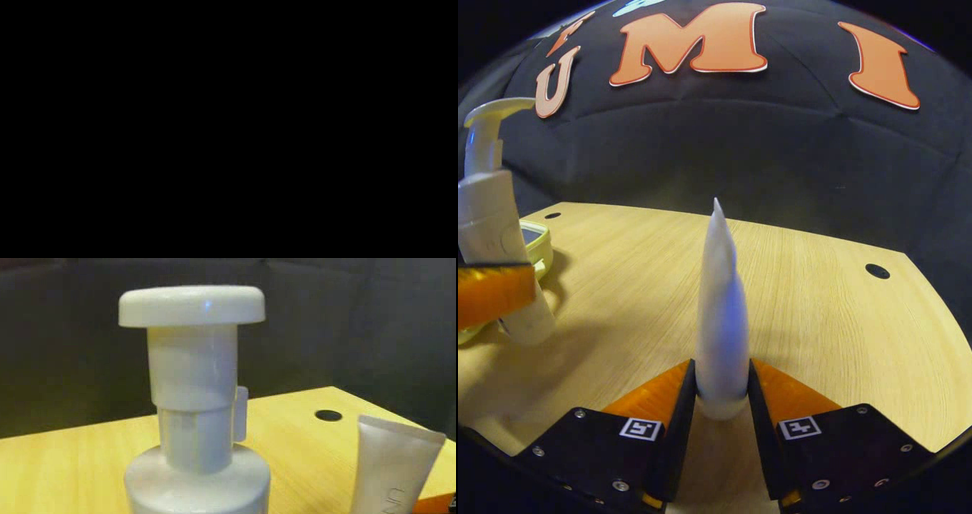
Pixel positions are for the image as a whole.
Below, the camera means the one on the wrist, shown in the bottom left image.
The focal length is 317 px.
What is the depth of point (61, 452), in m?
0.48
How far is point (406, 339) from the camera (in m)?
0.77
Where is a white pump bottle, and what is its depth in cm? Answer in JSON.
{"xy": [194, 488], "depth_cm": 8.9}
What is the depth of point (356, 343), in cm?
71.0
